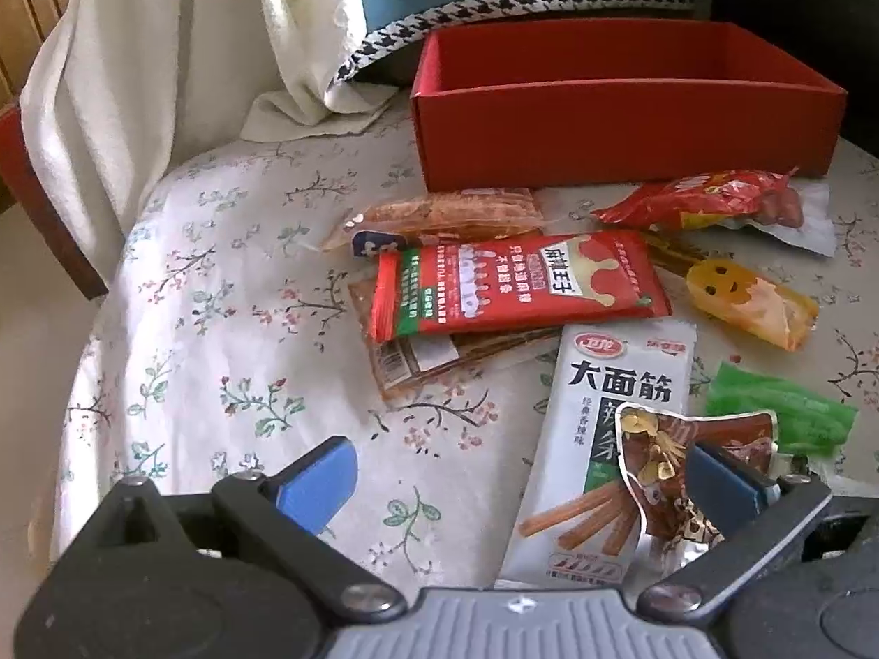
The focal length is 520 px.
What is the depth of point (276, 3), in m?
0.30
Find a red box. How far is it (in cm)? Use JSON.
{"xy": [564, 100], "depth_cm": 27.1}
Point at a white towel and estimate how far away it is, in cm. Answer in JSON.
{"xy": [211, 22], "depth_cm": 31.3}
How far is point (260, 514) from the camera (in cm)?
7.9
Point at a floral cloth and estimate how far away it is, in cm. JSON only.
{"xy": [223, 359], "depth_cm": 23.7}
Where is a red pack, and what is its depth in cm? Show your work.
Position in the image: (529, 280)
Edges: (374, 296), (652, 270)
Apparent size = √((652 - 374)² + (296 - 270)²) = 279 px
Real size ≈ 13.0 cm
Depth = focal length · real size / apparent size = 520 · 13.0 / 279 = 24.2 cm
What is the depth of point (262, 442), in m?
0.21
